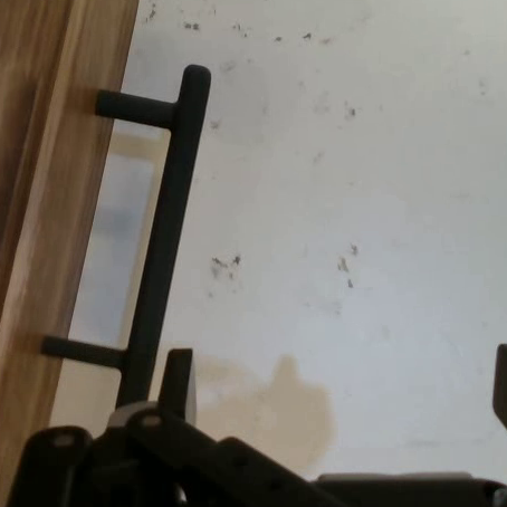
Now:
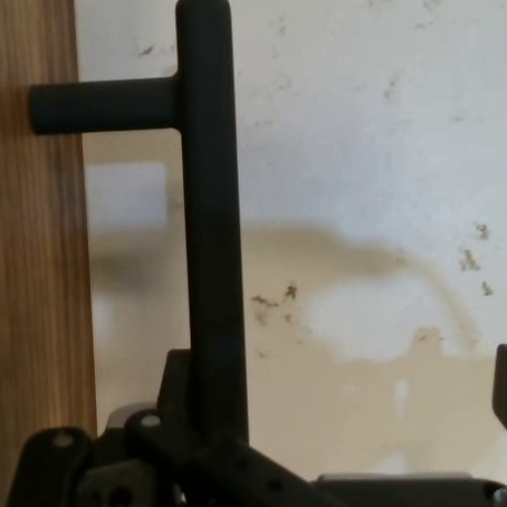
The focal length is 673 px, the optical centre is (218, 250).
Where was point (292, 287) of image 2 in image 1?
[237, 257]
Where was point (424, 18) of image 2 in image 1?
[345, 123]
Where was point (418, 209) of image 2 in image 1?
[320, 228]
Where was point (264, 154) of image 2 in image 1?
[238, 177]
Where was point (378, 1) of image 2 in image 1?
[321, 108]
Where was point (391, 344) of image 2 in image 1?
[288, 304]
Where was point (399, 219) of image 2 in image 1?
[308, 231]
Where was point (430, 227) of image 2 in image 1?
[325, 240]
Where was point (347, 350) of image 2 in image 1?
[262, 302]
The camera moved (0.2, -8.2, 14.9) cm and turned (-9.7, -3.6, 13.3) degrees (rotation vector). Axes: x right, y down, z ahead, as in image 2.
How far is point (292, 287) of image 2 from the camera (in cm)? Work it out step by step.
Match in image 1: (237, 257)
Lens distortion: small
With the camera's turn undone = (237, 257) rotated by (9.7, 3.6, -13.3) degrees = (267, 133)
Disparity in y = 133 − 287 = -154 px
Pixels from centre = 133 − 250 = -117 px
Depth = (focal length × move down − pixels from centre × move ahead) / disparity = (673 × (-8.2) − (-117) × 14.9) / (-154) = (-5518.6 − (-1743.3)) / (-154) = -3775.3 / (-154) = 24.5 cm
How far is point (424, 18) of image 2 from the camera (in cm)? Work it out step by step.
Match in image 1: (345, 123)
Lens distortion: small
With the camera's turn undone = (345, 123) rotated by (9.7, 3.6, -13.3) degrees = (348, -35)
Disparity in x = 348 − 424 = -76 px
Pixels from centre = 348 − 218 = 130 px
Depth = (focal length × move right − pixels from centre × move ahead) / disparity = (673 × 0.2 − 130 × 14.9) / (-76) = (134.6 − 1937) / (-76) = -1802.4 / (-76) = 23.7 cm
